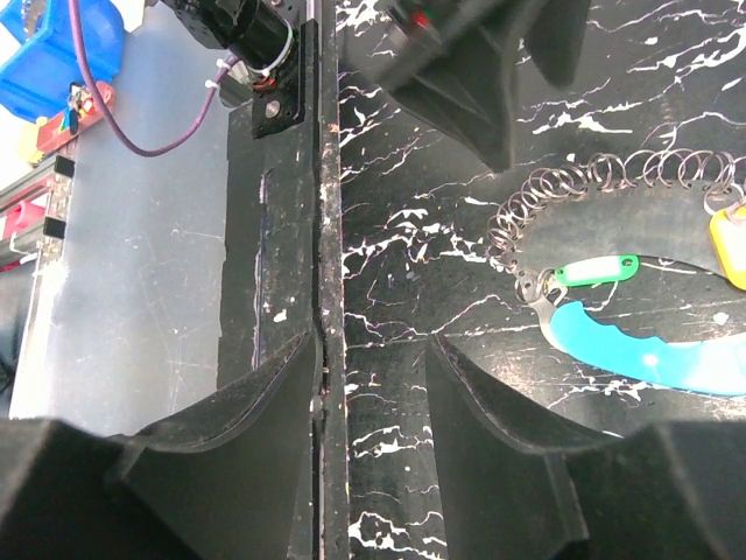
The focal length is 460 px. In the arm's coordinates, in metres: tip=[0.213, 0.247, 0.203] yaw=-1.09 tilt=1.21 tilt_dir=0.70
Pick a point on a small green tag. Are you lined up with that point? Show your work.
Small green tag: at (618, 267)
Where the gripper would land if it went straight down: (514, 384)
Offset right in the picture: about 0.072 m
Offset up in the picture: about 0.069 m
Picture right, in the arm's axes = (cos(yaw), sin(yaw)) = (cos(-1.09), sin(-1.09)) = (0.462, -0.887)
Picture up, in the arm's axes = (-sin(yaw), cos(yaw)) = (0.887, 0.462)
Move = offset right * picture right + offset up * picture up = 0.072 * (0.462, -0.887) + 0.069 * (0.887, 0.462) = (0.094, -0.032) m
Target = tip + move = (0.213, 0.247) + (0.094, -0.032) = (0.307, 0.215) m
Distance to move = sqrt(0.094^2 + (-0.032)^2) = 0.099 m
Lined up (within 0.02 m)? 0.099 >= 0.02, so no
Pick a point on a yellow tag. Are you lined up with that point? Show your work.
Yellow tag: at (726, 232)
Where the gripper would land if it went straight down: (514, 384)
Offset right in the picture: about 0.128 m
Offset up in the picture: about 0.079 m
Picture right, in the arm's axes = (cos(yaw), sin(yaw)) = (cos(-1.09), sin(-1.09)) = (0.462, -0.887)
Picture up, in the arm's axes = (-sin(yaw), cos(yaw)) = (0.887, 0.462)
Move = offset right * picture right + offset up * picture up = 0.128 * (0.462, -0.887) + 0.079 * (0.887, 0.462) = (0.129, -0.077) m
Target = tip + move = (0.213, 0.247) + (0.129, -0.077) = (0.342, 0.170) m
Distance to move = sqrt(0.129^2 + (-0.077)^2) = 0.150 m
Lined up (within 0.02 m)? 0.150 >= 0.02, so no
